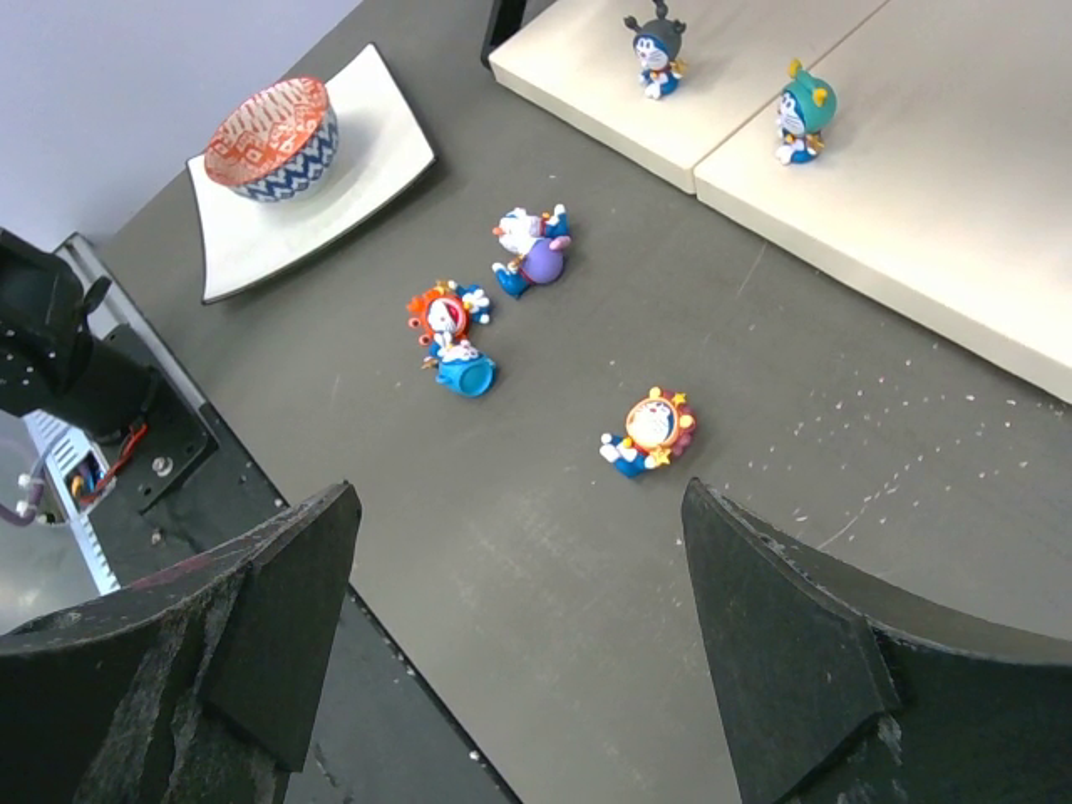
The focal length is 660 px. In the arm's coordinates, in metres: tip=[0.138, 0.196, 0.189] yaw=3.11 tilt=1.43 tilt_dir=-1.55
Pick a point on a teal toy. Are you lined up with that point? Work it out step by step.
Teal toy: pixel (809, 101)
Going straight down, the gripper lands at: (664, 650)
Gap right in the picture: about 0.113 m
Gap up in the picture: about 0.243 m
Picture right, in the arm's axes = (cos(yaw), sin(yaw)) = (cos(3.11), sin(3.11)) = (-1.000, 0.032)
Picture up, in the arm's axes = (-sin(yaw), cos(yaw)) = (-0.032, -1.000)
Move = gap right * picture right + gap up * picture up = 0.113 * (-1.000, 0.032) + 0.243 * (-0.032, -1.000) = (-0.121, -0.239) m
New position = tip + move = (0.138, 0.196) + (-0.121, -0.239) = (0.017, -0.043) m
Distance to move = sqrt((-0.121)^2 + (-0.239)^2) = 0.268 m
Lined up (within 0.02 m)? 0.268 >= 0.02, so no
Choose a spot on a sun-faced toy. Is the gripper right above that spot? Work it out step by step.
Sun-faced toy: pixel (660, 422)
Going straight down, the gripper lands at: (664, 650)
Gap right in the picture: about 0.014 m
Gap up in the picture: about 0.099 m
Picture right, in the arm's axes = (cos(yaw), sin(yaw)) = (cos(3.11), sin(3.11)) = (-1.000, 0.032)
Picture up, in the arm's axes = (-sin(yaw), cos(yaw)) = (-0.032, -1.000)
Move = gap right * picture right + gap up * picture up = 0.014 * (-1.000, 0.032) + 0.099 * (-0.032, -1.000) = (-0.017, -0.099) m
New position = tip + move = (0.138, 0.196) + (-0.017, -0.099) = (0.121, 0.097) m
Distance to move = sqrt((-0.017)^2 + (-0.099)^2) = 0.100 m
Lined up (within 0.02 m)? 0.100 >= 0.02, so no
